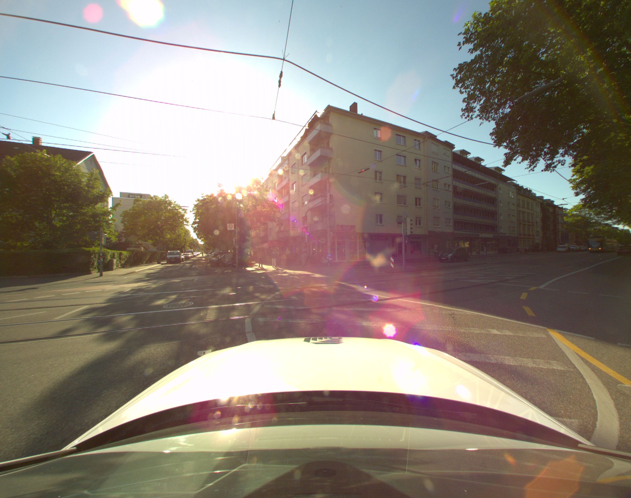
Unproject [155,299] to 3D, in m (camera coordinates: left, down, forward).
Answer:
(5.68, 1.76, 8.14)

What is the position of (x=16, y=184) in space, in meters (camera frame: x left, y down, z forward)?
(24.12, -4.92, 18.78)

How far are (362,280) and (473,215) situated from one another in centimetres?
4058

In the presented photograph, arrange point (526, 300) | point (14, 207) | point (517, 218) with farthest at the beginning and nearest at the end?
point (517, 218) > point (14, 207) > point (526, 300)

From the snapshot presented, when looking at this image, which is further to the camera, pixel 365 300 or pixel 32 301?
pixel 32 301

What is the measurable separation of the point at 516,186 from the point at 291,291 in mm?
68768

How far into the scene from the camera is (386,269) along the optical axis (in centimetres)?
1907

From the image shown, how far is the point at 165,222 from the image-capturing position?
51.6 metres

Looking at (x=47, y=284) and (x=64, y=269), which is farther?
(x=64, y=269)

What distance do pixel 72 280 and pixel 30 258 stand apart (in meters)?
3.46

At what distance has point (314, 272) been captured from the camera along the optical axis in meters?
17.0

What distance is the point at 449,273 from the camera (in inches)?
569

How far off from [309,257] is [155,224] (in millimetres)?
46640

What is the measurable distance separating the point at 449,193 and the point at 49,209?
4708cm

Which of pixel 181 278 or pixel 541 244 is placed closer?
pixel 181 278

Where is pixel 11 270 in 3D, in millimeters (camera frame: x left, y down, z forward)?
(20741, 1495, 15890)

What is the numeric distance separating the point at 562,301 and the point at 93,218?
32.5 meters

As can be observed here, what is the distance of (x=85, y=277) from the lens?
17163 mm

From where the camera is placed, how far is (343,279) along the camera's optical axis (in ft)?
41.5

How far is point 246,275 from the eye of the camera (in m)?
16.1

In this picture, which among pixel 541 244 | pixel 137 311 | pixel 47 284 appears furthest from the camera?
pixel 541 244

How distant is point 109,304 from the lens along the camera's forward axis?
7.52 meters

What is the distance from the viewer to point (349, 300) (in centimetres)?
730
